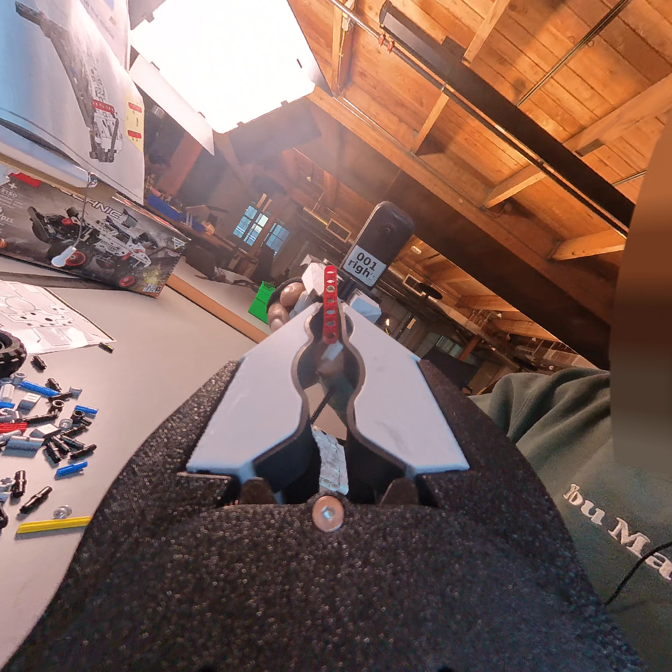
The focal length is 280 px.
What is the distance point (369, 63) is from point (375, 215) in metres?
4.181

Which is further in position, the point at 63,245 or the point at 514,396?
the point at 63,245

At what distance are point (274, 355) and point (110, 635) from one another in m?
0.070

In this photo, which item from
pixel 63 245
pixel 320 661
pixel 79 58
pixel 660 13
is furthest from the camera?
pixel 660 13

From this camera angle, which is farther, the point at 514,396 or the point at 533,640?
the point at 514,396

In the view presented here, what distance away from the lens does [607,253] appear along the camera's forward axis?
3.647 m

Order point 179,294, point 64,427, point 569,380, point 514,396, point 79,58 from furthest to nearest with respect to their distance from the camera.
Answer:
point 179,294 > point 514,396 > point 569,380 > point 79,58 > point 64,427

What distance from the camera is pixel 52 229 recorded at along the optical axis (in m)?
0.402

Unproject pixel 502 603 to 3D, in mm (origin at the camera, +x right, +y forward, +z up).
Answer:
(25, 42, -40)

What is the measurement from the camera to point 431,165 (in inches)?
150.13

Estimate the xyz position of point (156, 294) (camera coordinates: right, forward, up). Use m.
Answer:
(-0.369, 0.580, 0.086)

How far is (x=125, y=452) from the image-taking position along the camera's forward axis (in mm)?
229

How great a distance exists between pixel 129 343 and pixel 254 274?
2.389m

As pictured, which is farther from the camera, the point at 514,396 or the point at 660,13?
the point at 660,13

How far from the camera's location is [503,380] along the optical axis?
1.355 feet

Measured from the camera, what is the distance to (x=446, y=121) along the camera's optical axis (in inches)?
129.33

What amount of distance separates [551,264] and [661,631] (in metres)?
4.980

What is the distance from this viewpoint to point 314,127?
595mm

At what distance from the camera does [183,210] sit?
3069 mm

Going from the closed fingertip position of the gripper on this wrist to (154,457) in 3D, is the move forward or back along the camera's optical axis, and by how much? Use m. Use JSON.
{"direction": "back", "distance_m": 0.087}

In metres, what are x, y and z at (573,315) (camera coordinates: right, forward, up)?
(3.531, 4.186, 0.299)

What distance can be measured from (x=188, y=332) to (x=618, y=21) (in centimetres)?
321.8

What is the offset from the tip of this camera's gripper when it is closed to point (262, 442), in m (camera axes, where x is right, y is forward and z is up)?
(-0.018, -0.084, -0.041)

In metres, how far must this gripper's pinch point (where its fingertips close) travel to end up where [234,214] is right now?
5.554

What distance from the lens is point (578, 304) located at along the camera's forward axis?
4.137m

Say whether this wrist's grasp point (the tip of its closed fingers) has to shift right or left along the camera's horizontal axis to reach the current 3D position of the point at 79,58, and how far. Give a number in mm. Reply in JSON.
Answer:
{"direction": "left", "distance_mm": 220}

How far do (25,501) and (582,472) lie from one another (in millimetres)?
412
